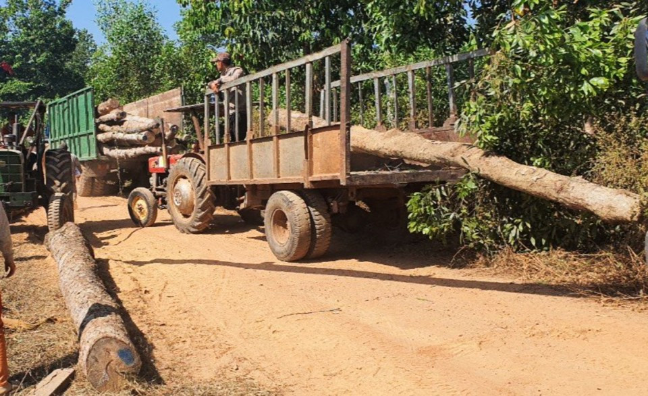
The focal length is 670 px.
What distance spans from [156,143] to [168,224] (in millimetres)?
3178

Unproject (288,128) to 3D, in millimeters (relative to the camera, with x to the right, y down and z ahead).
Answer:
(-413, -806, 7855)

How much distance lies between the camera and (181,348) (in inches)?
198

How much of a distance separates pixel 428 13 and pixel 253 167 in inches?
116

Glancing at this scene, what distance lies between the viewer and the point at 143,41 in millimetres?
22672

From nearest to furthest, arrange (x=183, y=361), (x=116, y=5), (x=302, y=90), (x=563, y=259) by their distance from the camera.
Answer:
(x=183, y=361) < (x=563, y=259) < (x=302, y=90) < (x=116, y=5)

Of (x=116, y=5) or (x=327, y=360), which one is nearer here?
(x=327, y=360)

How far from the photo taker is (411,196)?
742cm

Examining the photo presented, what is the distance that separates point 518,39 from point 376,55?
6.38 m

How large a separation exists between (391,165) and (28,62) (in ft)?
97.9

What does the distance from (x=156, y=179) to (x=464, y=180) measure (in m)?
6.49

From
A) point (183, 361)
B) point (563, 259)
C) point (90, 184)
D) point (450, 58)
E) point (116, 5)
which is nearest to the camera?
point (183, 361)

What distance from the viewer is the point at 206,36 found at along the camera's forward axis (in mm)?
24344

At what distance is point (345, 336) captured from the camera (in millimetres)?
5094

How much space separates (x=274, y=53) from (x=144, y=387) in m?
8.57

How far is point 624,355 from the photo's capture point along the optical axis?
4422 mm

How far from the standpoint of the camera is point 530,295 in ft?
19.6

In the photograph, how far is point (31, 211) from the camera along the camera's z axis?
11.3 m

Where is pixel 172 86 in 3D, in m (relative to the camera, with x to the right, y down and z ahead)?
(-4.49, -3.31, 19.97)

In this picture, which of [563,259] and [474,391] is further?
[563,259]

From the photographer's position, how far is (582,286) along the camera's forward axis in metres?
6.14

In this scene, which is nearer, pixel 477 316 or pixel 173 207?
pixel 477 316

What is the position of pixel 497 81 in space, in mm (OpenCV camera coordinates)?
(1692, -1133, 6562)
